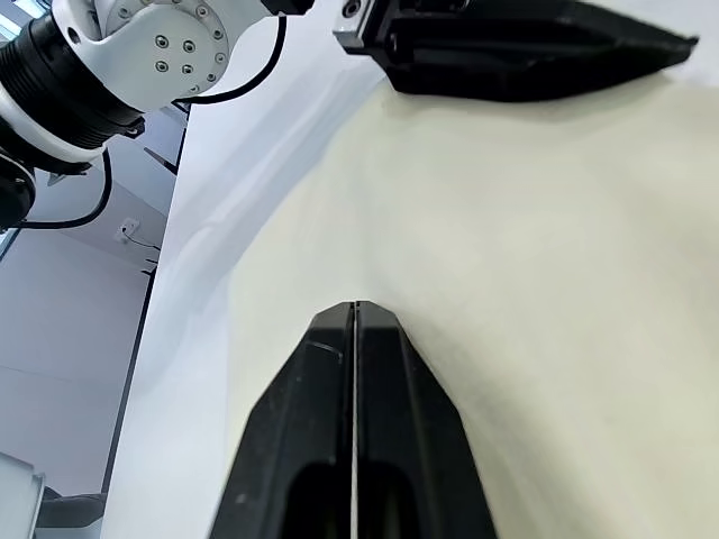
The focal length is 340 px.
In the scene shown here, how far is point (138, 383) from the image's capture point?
246 mm

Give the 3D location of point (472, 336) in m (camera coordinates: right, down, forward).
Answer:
(0.027, 0.012, 0.082)

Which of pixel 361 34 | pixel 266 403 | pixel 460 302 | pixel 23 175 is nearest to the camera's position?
pixel 266 403

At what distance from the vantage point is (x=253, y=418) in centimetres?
6.1

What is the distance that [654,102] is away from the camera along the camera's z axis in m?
0.090

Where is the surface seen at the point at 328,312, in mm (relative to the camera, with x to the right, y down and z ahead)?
(-7, 6, 80)

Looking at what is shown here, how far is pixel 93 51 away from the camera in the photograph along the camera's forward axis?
156 millimetres

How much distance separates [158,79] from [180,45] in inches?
0.82

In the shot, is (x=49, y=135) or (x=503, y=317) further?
(x=49, y=135)

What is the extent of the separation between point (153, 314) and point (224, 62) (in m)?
0.202

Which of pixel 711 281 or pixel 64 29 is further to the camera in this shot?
pixel 64 29

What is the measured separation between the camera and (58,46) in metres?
0.159

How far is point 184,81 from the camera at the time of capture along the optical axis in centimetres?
17.9

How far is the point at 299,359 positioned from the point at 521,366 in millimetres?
49

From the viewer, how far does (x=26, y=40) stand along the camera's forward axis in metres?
0.158

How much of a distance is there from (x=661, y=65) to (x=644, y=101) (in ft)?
0.037

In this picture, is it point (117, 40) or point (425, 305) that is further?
point (117, 40)

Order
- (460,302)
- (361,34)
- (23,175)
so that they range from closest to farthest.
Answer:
(460,302) → (361,34) → (23,175)

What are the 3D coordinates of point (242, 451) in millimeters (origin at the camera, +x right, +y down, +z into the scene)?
(-20, 27, 57)

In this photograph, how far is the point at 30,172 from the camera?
19.3cm

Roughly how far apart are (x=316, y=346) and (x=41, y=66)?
0.208 meters

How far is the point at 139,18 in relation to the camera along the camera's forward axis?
0.499 feet

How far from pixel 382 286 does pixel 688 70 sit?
4.00 inches
